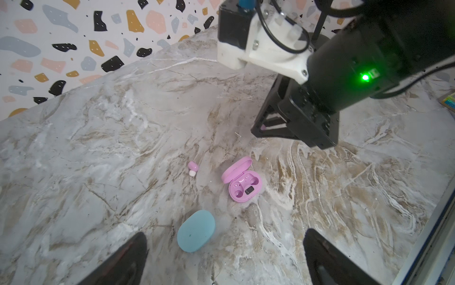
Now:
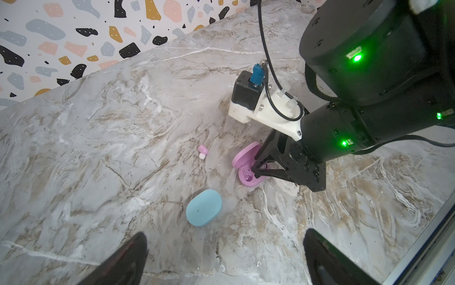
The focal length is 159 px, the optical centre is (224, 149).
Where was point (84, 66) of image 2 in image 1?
[63, 82]
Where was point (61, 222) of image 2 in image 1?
[39, 259]
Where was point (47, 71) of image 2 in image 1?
[21, 90]
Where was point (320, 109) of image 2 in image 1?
moved
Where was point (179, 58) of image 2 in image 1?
[165, 70]
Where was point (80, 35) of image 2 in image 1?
[57, 51]
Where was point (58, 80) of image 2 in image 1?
[35, 98]
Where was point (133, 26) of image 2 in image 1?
[115, 39]
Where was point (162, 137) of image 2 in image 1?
[150, 155]
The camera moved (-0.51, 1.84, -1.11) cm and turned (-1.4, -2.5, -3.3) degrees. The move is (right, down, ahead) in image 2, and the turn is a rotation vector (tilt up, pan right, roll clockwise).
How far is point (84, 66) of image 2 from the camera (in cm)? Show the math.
Match in image 1: (63, 82)
Lens distortion: small, but non-square pixels can throw off triangulation
Estimated depth ≈ 45.6 cm
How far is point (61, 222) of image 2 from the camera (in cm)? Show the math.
Match in image 1: (39, 259)
Lens distortion: small, but non-square pixels can throw off triangulation
Estimated depth ≈ 27.0 cm
